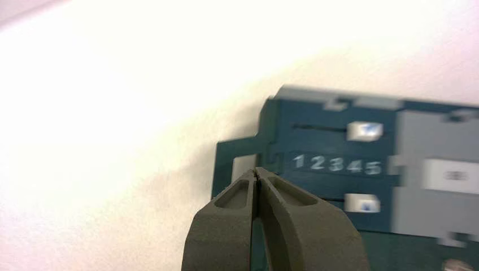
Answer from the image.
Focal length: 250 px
Not the length, the width: how wide is the bottom slider seen at (361,203)?
I'd say 0.015 m.
